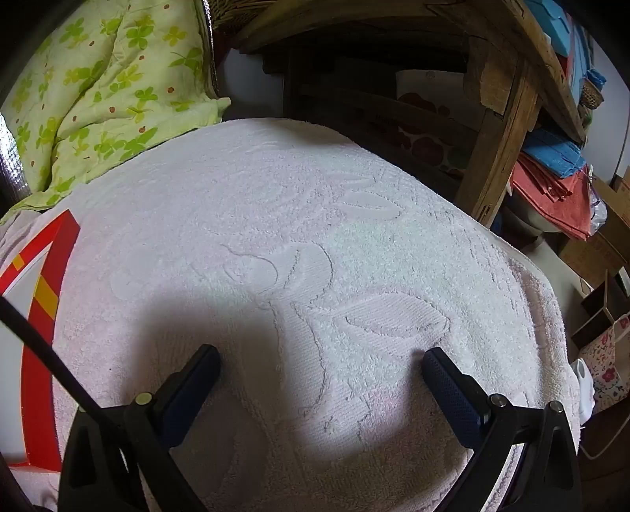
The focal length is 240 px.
more remote of the spot at pixel <467, 228> and the spot at pixel <138, 312>	the spot at pixel <467, 228>
distance between the spot at pixel <467, 228> and the spot at pixel <262, 411>	19.7 centimeters
distance to the spot at pixel <151, 234> minus distance to the spot at pixel <262, 411>	7.3 centimeters
the spot at pixel <430, 316> depth (from camera)	12.0 centimeters
true distance the spot at pixel <117, 274> to the spot at pixel <273, 393>	15.0 centimeters
